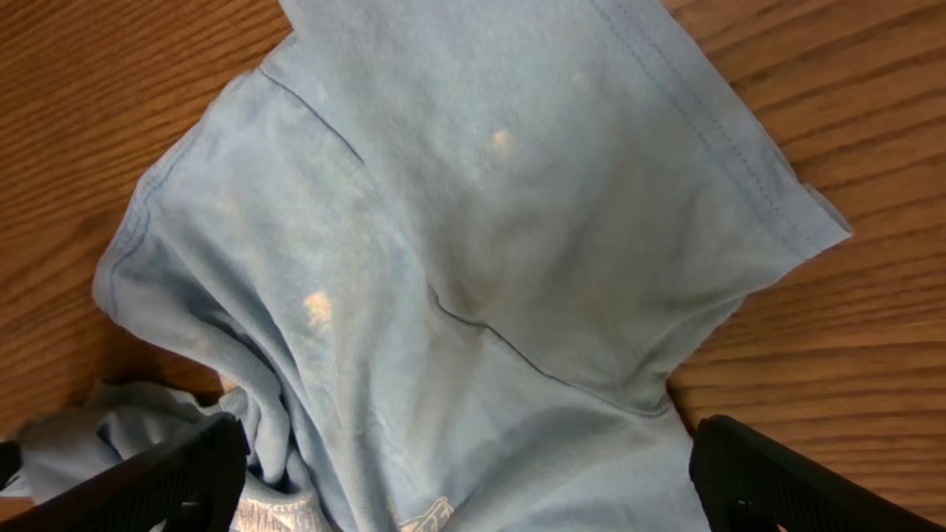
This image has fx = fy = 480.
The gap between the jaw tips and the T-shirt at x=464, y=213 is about 0.10 m.
